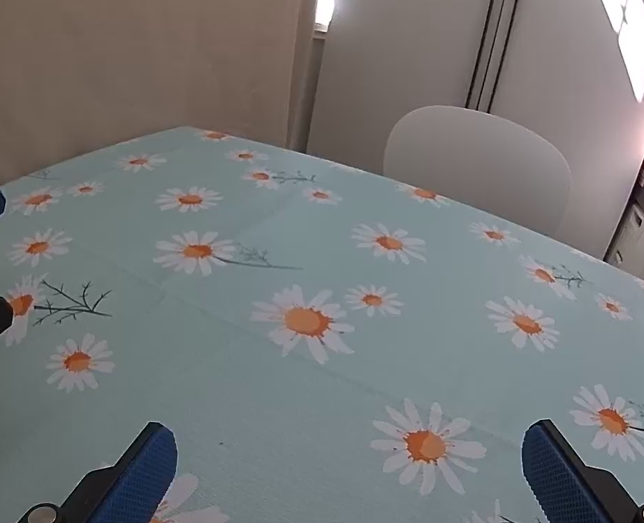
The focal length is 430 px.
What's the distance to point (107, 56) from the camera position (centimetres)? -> 45.2 centimetres
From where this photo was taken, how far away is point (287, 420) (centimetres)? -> 18.8 centimetres
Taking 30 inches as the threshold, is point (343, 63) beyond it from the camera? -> yes
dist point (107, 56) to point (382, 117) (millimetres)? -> 908 millimetres
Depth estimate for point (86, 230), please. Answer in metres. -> 0.314 metres
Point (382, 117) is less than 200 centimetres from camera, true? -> yes
